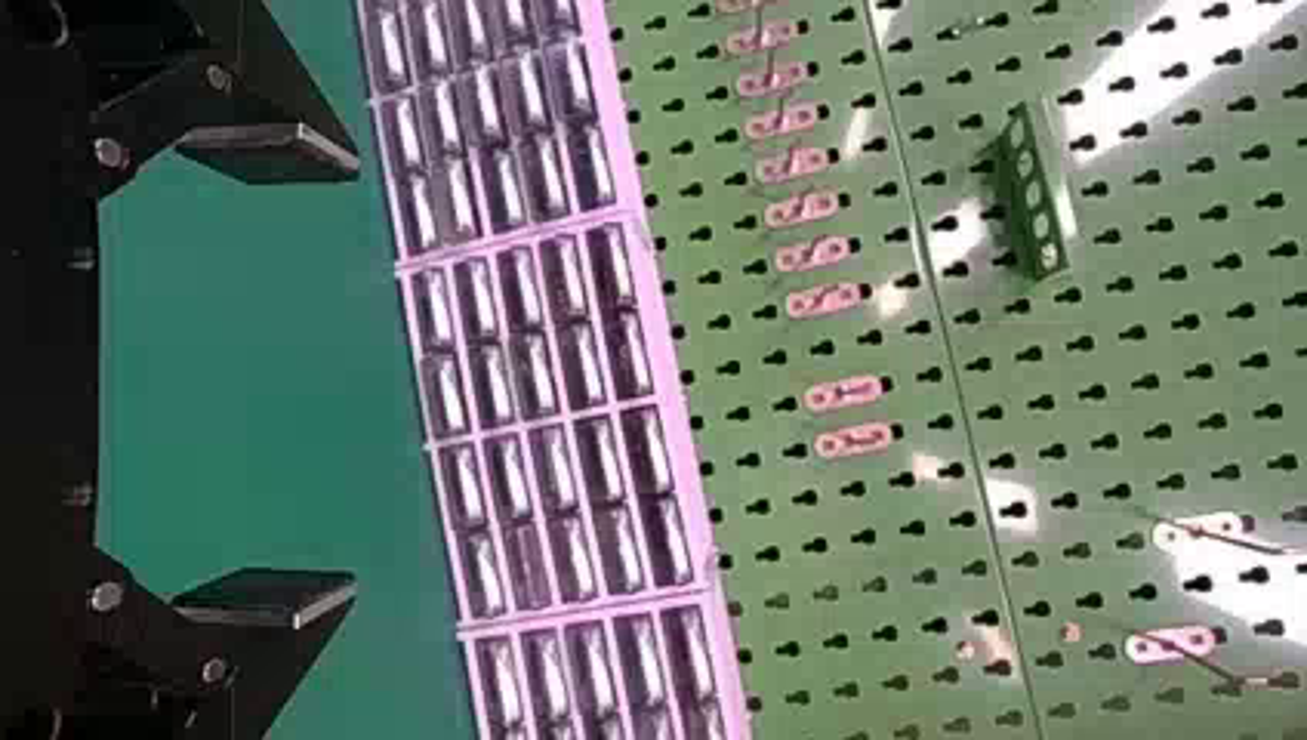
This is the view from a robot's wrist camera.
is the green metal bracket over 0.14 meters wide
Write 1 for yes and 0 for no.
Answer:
0
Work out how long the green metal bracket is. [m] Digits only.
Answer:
0.163
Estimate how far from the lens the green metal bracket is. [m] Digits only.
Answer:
0.632
